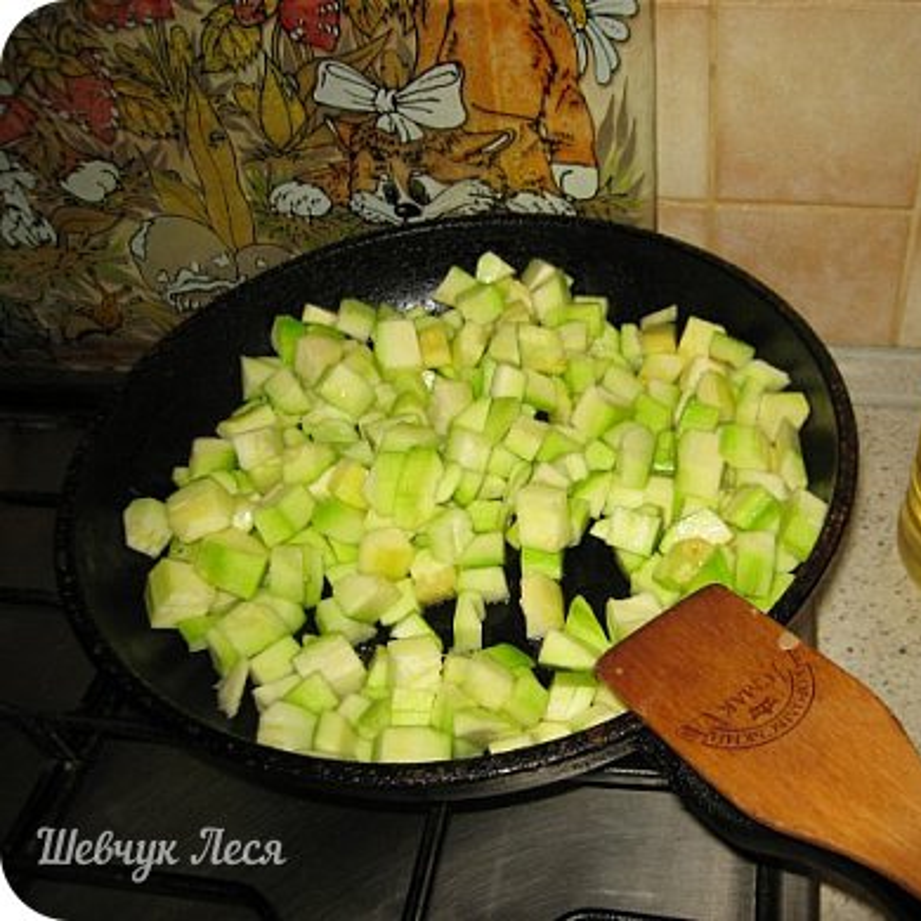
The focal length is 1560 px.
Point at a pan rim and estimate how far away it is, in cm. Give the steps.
Location: (466, 768)
Edge pixels: (119, 683), (841, 393)
Span in the image = sqrt((841 - 119)^2 + (683 - 393)^2) = 778 px
Actual span: about 22.9 cm
Depth = focal length * actual span / span in the image = 1560 * 22.9 / 778 = 45.9 cm
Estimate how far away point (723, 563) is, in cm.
53.0
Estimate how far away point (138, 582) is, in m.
0.551
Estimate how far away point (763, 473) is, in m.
0.554
